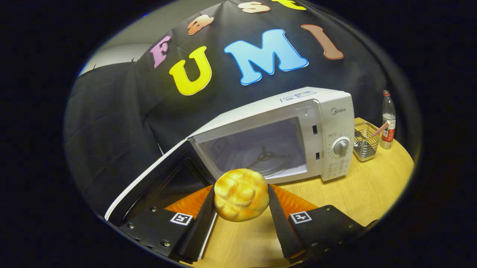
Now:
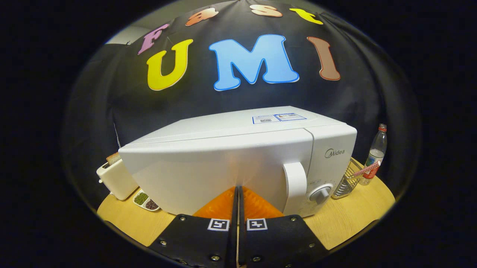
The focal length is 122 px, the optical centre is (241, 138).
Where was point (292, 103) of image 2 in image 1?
[309, 84]
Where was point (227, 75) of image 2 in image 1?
[248, 71]
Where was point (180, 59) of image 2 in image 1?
[202, 65]
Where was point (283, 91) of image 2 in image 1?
[299, 75]
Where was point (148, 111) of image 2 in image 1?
[187, 113]
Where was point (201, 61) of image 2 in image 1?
[221, 63]
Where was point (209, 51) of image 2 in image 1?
[225, 54]
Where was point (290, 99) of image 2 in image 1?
[307, 81]
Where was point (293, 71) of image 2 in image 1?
[302, 58]
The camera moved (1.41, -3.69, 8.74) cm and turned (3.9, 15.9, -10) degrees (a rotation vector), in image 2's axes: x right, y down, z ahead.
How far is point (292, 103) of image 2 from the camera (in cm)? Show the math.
Match in image 1: (309, 84)
Lens distortion: too large to triangulate
Depth by eye ≈ 44.5 cm
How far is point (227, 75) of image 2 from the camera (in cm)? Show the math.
Match in image 1: (248, 71)
Lens distortion: too large to triangulate
Depth by eye ≈ 43.3 cm
